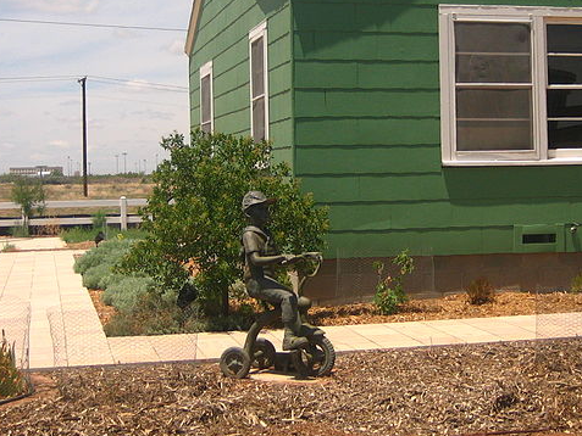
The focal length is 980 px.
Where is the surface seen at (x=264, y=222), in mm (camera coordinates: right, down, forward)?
(-196, 31, 7228)

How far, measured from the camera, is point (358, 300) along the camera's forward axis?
1038cm

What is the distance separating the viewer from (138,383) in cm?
658

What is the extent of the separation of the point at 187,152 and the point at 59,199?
149 ft

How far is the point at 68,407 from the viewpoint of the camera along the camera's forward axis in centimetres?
614

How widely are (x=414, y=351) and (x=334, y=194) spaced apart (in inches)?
109

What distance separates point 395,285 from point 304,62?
8.38ft

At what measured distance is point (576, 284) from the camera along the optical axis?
10705 millimetres

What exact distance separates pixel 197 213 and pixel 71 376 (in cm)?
258

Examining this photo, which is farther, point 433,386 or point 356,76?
point 356,76

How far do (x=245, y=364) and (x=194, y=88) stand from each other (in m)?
11.3

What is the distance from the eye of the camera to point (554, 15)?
35.0ft

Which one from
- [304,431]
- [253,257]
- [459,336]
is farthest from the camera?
[459,336]

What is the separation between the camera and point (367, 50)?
10319 millimetres

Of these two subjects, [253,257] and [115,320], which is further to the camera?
[115,320]

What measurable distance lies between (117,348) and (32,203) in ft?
61.5

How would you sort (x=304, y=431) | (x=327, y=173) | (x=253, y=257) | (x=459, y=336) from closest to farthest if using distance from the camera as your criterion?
(x=304, y=431) < (x=253, y=257) < (x=459, y=336) < (x=327, y=173)

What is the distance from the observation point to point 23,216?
81.9 feet

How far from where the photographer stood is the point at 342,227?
10309mm

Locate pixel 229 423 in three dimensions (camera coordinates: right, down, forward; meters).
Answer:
(-0.36, 1.22, 5.89)

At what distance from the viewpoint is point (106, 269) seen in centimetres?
1356

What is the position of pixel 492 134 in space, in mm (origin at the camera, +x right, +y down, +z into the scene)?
(2233, -927, 10698)

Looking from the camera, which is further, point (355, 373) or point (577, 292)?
point (577, 292)
